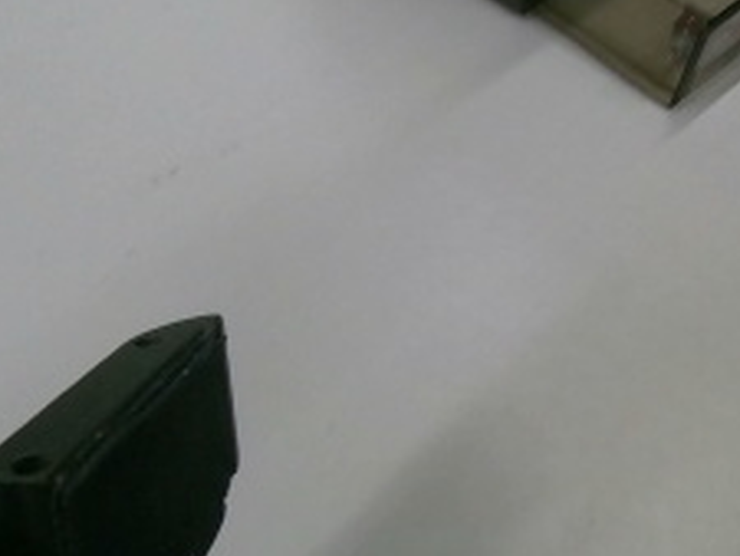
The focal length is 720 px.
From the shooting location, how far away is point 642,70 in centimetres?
21.8

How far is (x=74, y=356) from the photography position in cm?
17.8

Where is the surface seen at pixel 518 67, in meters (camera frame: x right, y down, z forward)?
(0.048, -0.068, 0.229)

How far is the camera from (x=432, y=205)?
19.8 cm

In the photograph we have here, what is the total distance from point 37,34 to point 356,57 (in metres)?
0.10

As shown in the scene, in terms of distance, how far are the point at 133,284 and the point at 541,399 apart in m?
0.11

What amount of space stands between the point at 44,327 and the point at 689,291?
0.16m

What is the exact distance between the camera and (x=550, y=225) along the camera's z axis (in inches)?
7.52

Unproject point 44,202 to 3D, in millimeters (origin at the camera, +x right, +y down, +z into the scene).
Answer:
(-87, -20, 207)

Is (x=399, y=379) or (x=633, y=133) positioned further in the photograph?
(x=633, y=133)

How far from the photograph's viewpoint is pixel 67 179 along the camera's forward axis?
212 mm

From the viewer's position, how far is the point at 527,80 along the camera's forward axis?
225 millimetres

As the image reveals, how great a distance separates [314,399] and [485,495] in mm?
45

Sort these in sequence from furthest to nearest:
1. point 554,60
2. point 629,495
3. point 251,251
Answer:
point 554,60 > point 251,251 > point 629,495

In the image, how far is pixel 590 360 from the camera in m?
0.17

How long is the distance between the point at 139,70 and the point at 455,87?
99 millimetres

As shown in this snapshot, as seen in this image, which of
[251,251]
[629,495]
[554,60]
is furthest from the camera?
[554,60]

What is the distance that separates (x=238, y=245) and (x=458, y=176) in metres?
0.06

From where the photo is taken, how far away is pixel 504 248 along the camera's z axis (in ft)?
0.62

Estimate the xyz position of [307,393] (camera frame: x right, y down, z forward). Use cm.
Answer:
(-1.4, 2.7, 16.7)

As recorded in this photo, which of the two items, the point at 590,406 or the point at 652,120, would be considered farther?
the point at 652,120

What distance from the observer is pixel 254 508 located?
0.15 meters

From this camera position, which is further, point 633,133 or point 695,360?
point 633,133
